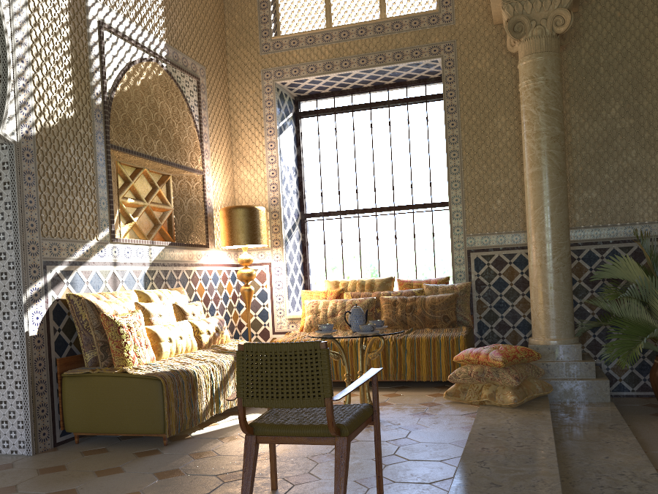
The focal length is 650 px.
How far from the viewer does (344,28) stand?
10804 mm

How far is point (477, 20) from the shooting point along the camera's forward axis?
10.2 meters

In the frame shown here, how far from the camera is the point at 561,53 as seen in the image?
32.1 ft

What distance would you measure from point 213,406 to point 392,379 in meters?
2.79

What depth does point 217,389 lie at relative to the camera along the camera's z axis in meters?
7.32

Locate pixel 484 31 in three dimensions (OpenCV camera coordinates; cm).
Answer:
(239, -330, 1013)

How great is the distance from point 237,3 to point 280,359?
29.0ft

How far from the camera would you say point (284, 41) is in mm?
11112

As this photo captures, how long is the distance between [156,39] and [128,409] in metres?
5.31

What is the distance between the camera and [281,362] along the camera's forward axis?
13.4ft

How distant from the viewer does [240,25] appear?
11.4 meters

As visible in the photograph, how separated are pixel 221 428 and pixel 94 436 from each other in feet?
4.57

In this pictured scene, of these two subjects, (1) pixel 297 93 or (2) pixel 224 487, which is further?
(1) pixel 297 93

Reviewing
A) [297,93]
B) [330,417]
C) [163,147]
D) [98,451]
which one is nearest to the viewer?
[330,417]

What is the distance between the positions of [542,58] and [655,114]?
1952mm

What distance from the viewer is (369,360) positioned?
23.4 ft

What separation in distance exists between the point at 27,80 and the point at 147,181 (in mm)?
2677

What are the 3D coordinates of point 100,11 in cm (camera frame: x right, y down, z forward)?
(-276, -284, 808)

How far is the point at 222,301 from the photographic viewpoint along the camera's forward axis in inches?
416

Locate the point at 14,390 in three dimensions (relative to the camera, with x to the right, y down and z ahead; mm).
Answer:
(-3128, 1429, 6440)

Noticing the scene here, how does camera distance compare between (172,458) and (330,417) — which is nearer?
(330,417)

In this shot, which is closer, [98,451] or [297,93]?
[98,451]

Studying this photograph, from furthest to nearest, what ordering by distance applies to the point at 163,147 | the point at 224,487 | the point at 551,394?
the point at 163,147 → the point at 551,394 → the point at 224,487
